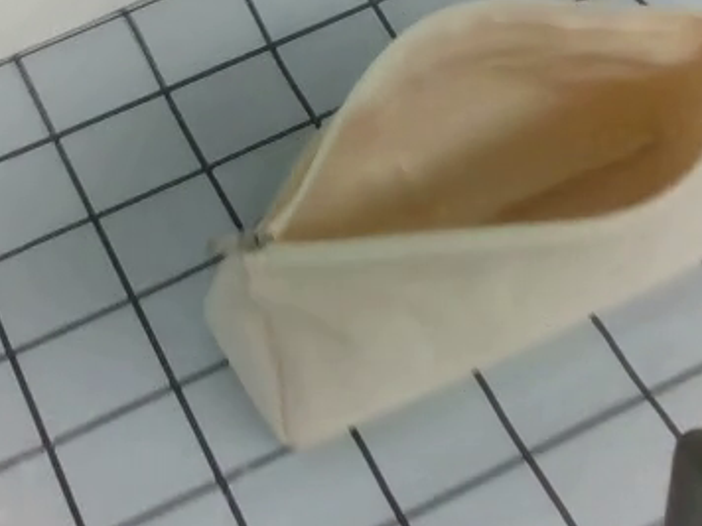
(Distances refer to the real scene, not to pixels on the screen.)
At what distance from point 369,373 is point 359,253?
58mm

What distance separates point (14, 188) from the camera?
0.466 meters

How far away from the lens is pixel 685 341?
43.4 centimetres

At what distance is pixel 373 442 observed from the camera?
1.372 ft

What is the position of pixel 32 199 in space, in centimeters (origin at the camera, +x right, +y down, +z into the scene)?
(-12.5, -2.5, 46.4)

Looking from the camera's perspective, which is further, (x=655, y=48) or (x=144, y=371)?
(x=144, y=371)

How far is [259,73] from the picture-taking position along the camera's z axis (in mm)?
490

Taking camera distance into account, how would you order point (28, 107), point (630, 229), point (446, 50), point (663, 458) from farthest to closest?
1. point (28, 107)
2. point (663, 458)
3. point (446, 50)
4. point (630, 229)

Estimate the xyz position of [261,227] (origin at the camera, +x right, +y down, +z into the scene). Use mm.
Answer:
(-27, -10, 350)

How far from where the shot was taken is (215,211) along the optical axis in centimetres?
46.2

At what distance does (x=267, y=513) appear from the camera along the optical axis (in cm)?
40.7

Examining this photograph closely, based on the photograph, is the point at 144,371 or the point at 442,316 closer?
the point at 442,316

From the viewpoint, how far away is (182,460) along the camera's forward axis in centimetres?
41.6

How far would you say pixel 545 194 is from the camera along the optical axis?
1.479 feet

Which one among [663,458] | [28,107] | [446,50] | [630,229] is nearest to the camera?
[630,229]

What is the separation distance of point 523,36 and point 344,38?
0.130m

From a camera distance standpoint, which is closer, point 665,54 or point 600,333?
point 665,54

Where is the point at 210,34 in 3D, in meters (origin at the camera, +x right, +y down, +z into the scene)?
(-0.059, -0.097, 0.497)

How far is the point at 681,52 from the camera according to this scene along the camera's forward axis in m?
0.386

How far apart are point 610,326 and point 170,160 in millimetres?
181

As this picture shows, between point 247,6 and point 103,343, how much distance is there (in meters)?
0.163

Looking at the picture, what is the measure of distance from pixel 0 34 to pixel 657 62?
25.8cm

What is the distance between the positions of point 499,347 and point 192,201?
141mm
